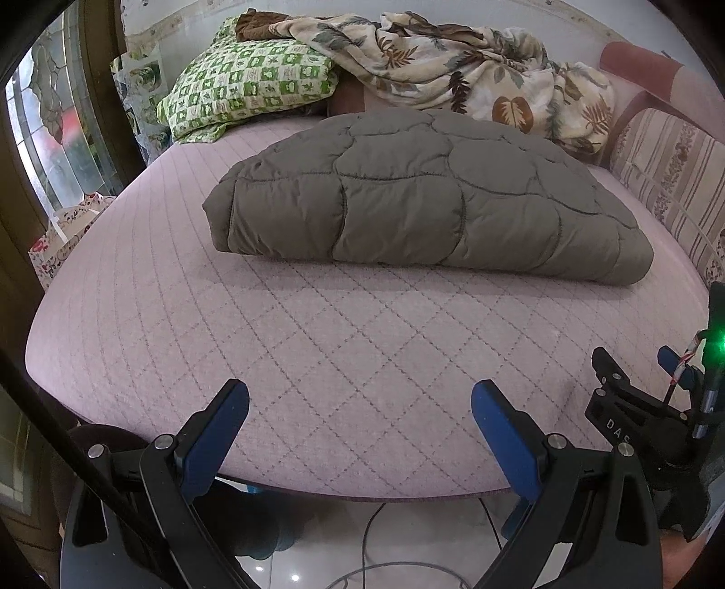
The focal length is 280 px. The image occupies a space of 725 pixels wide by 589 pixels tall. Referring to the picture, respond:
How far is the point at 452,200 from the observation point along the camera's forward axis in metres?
0.20

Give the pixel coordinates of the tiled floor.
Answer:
(385, 544)

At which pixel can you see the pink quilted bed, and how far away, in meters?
(317,345), 0.215 meters

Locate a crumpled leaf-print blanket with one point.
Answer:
[458, 68]

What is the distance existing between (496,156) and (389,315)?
7.49 inches

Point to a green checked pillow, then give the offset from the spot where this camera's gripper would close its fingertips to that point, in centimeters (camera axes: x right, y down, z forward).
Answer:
(249, 86), offset (-26.2, -54.5, 34.0)

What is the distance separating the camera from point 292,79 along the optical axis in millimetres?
461

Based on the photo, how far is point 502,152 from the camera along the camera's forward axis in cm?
22.9

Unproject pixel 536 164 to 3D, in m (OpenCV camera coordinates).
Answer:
(0.190, -0.151, 0.231)

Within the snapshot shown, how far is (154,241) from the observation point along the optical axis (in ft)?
1.03

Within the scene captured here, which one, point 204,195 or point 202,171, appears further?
point 202,171

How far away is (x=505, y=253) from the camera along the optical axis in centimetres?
21.7

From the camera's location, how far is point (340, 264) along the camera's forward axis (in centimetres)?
27.1

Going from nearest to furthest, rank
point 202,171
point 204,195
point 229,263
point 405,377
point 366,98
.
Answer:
1. point 405,377
2. point 229,263
3. point 204,195
4. point 202,171
5. point 366,98

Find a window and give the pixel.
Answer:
[50, 136]

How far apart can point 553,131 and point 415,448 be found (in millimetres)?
773

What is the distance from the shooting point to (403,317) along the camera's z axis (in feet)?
0.75

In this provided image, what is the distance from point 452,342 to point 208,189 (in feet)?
1.45

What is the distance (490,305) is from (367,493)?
18.6cm

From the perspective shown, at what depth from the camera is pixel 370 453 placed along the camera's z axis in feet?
0.55

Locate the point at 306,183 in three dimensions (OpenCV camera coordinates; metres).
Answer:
(-0.044, -0.097, 0.208)

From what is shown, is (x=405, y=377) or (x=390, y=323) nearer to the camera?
(x=405, y=377)

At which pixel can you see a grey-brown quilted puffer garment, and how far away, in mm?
(422, 200), 204 mm
